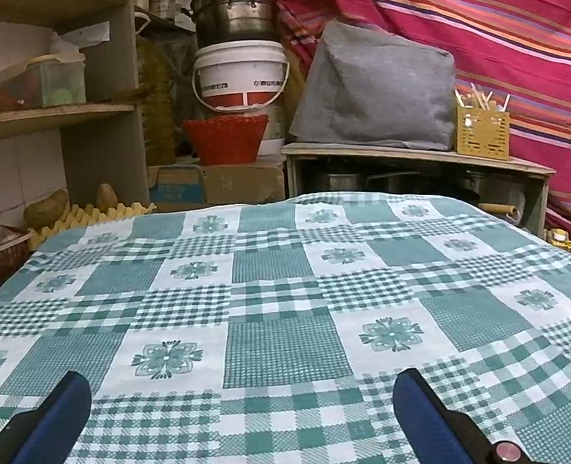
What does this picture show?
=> It shows a table covered with a green-and-white checked cloth, with shelves, buckets, a grey cloth-covered object and a striped red fabric behind it, and dark gripper fingers at the bottom edge.
Measure the straight-line distance from the green-and-white checked cloth near x=275, y=344 to the spot at x=486, y=87. [mm] Roughly is fine. Leave out the unit.
=> 1268
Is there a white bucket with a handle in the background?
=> Yes, there is a white bucket with a handle in the background.
How far away from the viewer does the spot at x=540, y=167 sit in mm? Roughly is fine. Leave out the unit.
=> 834
Answer this for the image: the green-and-white checked cloth near x=275, y=344 closer to the camera than the spot at x=89, y=429?
=> no
